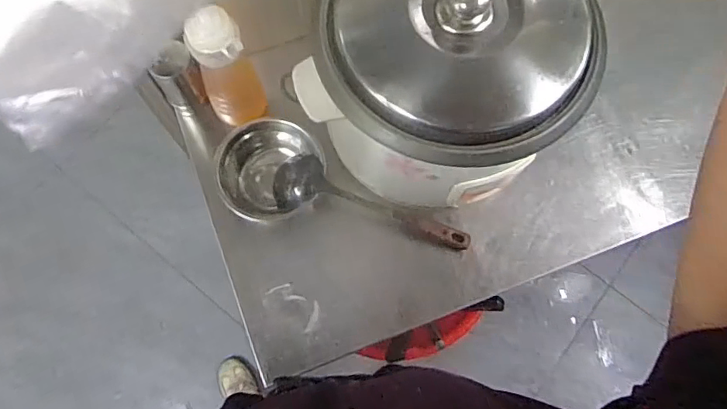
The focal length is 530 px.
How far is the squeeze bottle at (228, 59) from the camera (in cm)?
72.6
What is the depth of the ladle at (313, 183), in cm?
76.6
